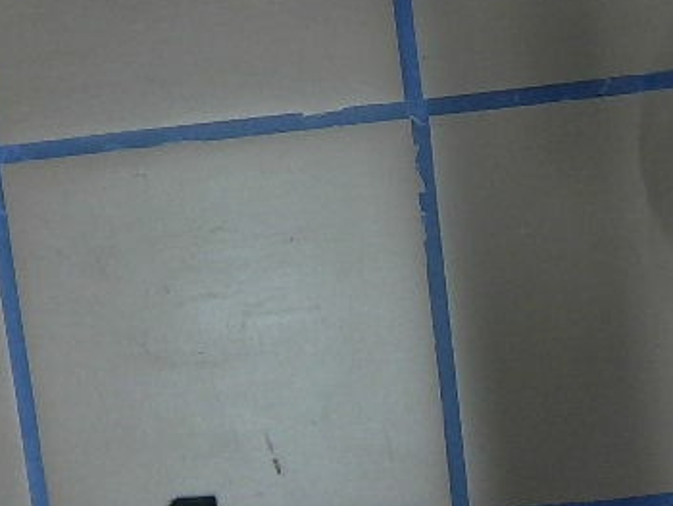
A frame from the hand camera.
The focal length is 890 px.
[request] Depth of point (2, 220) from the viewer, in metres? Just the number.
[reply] 0.518
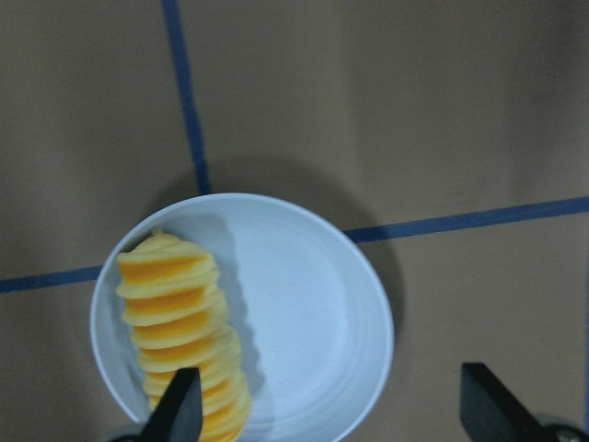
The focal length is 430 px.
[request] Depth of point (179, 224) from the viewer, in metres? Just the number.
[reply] 0.271
